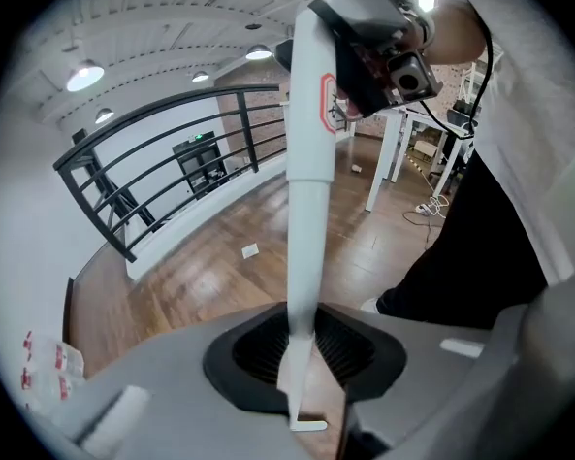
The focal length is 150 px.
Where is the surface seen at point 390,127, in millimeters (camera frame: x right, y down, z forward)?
(571, -586, 616)

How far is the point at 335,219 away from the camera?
1.028 meters

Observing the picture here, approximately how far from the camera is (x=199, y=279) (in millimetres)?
798

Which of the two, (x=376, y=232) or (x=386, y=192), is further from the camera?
(x=386, y=192)

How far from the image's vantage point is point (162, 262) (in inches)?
35.90

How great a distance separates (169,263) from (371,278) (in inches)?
52.25

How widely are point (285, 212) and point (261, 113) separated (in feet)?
15.858

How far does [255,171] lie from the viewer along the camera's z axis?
152.1 centimetres

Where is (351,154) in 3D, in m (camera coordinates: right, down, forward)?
(0.962, -1.155, 1.970)

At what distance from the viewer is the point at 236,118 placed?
483.2 cm

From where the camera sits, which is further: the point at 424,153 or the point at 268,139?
the point at 424,153

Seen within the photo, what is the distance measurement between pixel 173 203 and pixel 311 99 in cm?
625.5

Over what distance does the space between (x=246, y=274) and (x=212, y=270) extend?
0.756 feet

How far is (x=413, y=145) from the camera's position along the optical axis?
205.6 cm

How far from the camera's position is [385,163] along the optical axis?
0.772m

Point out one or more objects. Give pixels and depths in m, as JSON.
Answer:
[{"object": "white pole", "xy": [307, 207], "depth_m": 0.087}]

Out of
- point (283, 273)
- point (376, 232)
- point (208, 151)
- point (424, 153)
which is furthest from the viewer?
point (208, 151)

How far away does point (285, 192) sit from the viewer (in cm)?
136.0
